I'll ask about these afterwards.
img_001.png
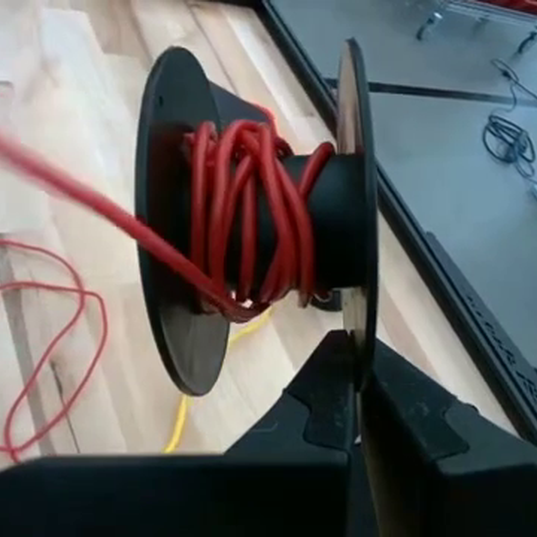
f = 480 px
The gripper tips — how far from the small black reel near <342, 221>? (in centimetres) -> about 3 cm
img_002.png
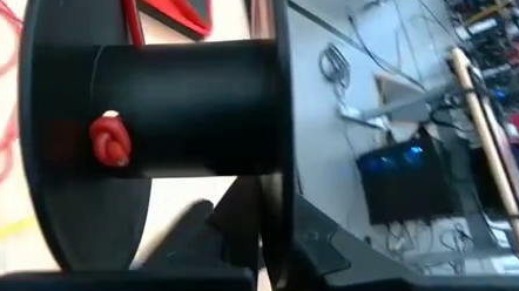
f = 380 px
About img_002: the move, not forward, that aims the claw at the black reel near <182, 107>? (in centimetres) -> left 2 cm / up 3 cm
